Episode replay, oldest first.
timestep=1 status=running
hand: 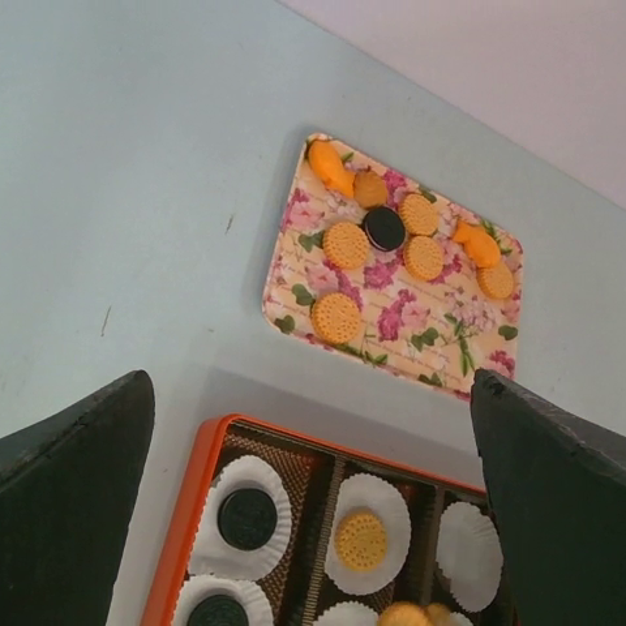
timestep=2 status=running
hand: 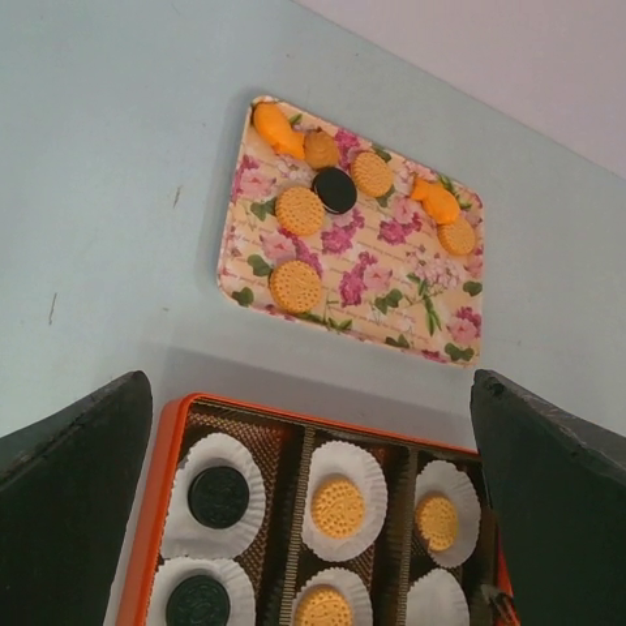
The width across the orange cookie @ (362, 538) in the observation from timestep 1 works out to 4.6cm.
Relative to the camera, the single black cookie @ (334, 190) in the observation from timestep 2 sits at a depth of 54.9cm.
